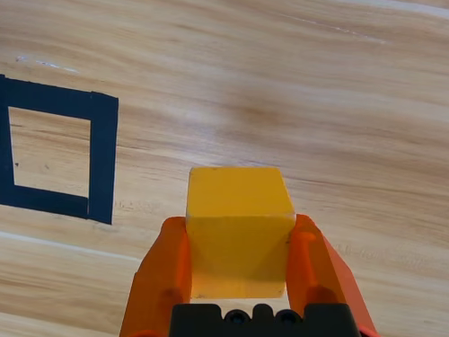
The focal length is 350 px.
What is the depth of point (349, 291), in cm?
10.0
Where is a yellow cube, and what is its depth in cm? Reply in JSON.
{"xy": [242, 217], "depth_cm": 12.7}
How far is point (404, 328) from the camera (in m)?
0.310
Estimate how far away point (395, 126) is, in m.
0.241
